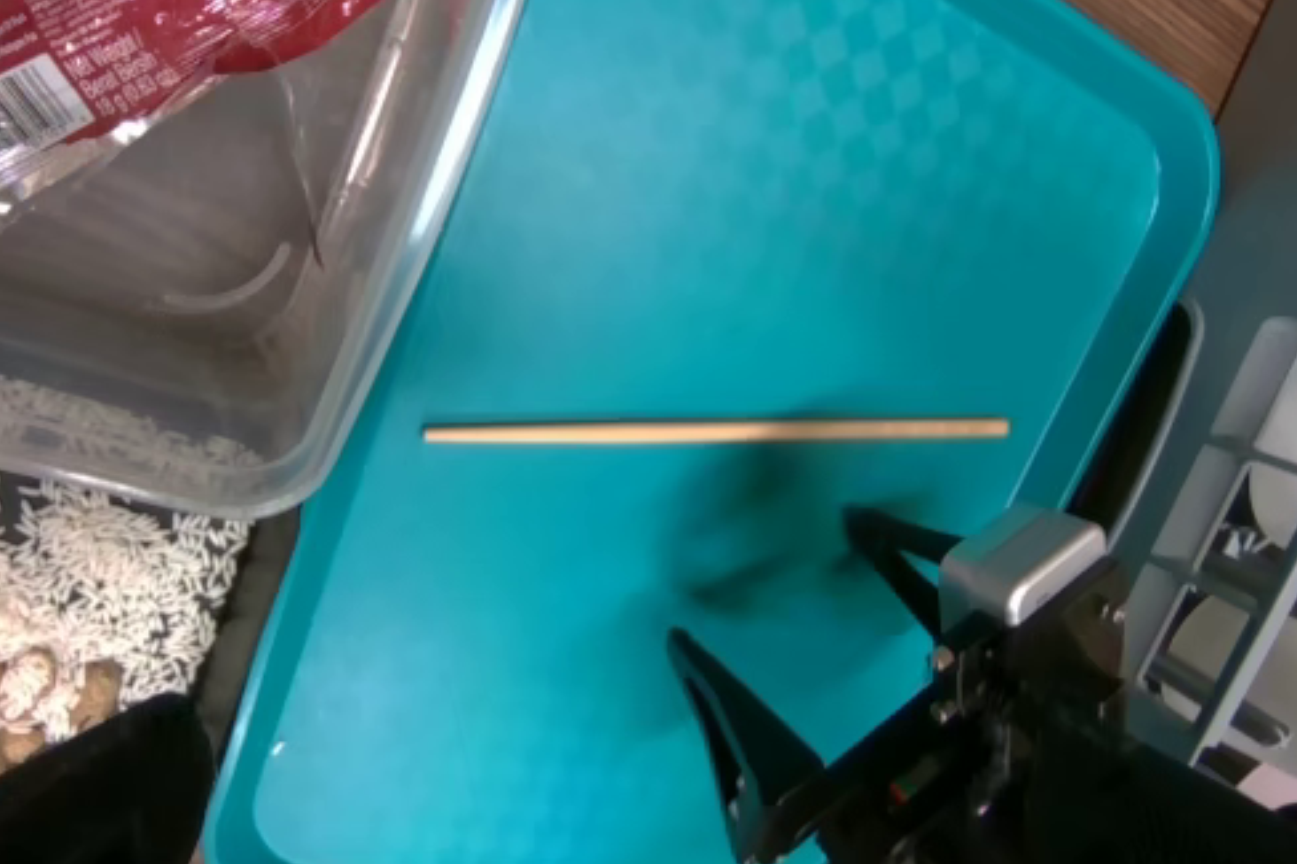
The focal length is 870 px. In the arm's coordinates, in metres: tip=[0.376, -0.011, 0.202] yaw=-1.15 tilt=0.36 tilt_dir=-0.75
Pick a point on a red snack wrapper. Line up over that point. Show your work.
Red snack wrapper: at (65, 65)
Where the gripper would land: (413, 350)
Offset right in the picture: about -0.080 m
Offset up in the picture: about 0.082 m
Picture right, in the arm's axes = (cos(yaw), sin(yaw)) = (cos(-1.15), sin(-1.15)) = (0.408, -0.913)
Picture up, in the arm's axes = (-sin(yaw), cos(yaw)) = (0.913, 0.408)
Move = offset right * picture right + offset up * picture up = -0.080 * (0.408, -0.913) + 0.082 * (0.913, 0.408) = (0.042, 0.106) m
Target = tip + move = (0.376, -0.011) + (0.042, 0.106) = (0.418, 0.095) m
Distance to move = sqrt(0.042^2 + 0.106^2) = 0.114 m
Lined up to begin with (within 0.02 m)? 0.114 >= 0.02, so no
